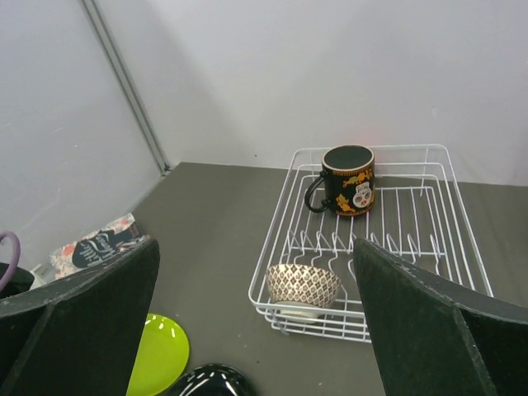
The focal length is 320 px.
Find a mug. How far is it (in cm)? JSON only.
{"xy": [347, 173], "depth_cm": 60.8}
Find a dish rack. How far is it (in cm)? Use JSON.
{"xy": [418, 220], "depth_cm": 64.4}
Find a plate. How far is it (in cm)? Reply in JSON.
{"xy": [162, 358], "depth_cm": 52.1}
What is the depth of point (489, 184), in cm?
69.5
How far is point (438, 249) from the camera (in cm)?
58.0
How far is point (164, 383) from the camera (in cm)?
48.6
